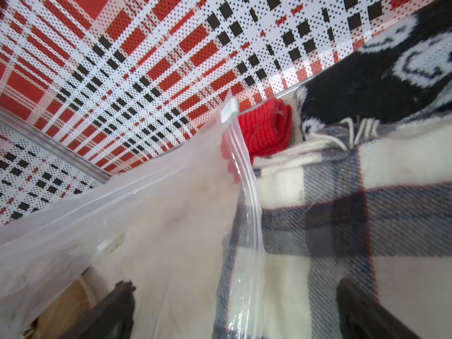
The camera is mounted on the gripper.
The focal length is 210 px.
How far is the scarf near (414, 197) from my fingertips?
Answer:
142 mm
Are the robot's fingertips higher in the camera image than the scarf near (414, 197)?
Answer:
no
